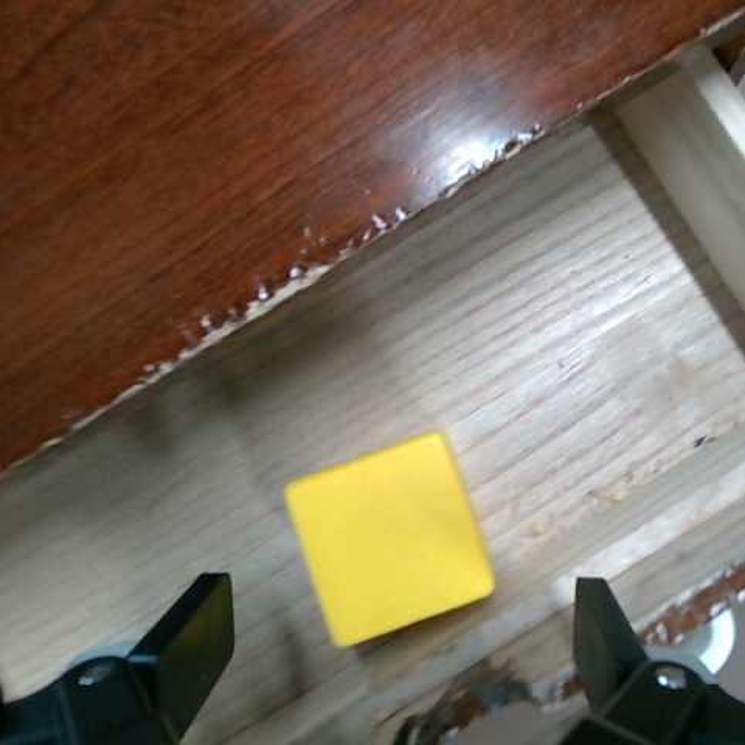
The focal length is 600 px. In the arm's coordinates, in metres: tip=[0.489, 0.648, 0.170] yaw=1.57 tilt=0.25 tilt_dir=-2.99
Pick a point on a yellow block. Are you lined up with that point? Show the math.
Yellow block: pixel (385, 520)
Spot straight below the gripper: (411, 589)
Offset right in the image ≈ -0.007 m
Offset up in the image ≈ 0.019 m
Image right, in the arm's axes = (cos(yaw), sin(yaw)) = (cos(1.57), sin(1.57)) = (0.001, 1.000)
Image up, in the arm's axes = (-sin(yaw), cos(yaw)) = (-1.000, 0.001)
Move = offset right · image right + offset up · image up = -0.007 · (0.001, 1.000) + 0.019 · (-1.000, 0.001) = (-0.019, -0.007) m
Goal = tip + move = (0.489, 0.648) + (-0.019, -0.007) = (0.470, 0.641) m
Length of the move = √((-0.019)² + (-0.007)²) = 0.02025 m
Lined up (within 0.02 m)? 0.02025 ≥ 0.02, so no
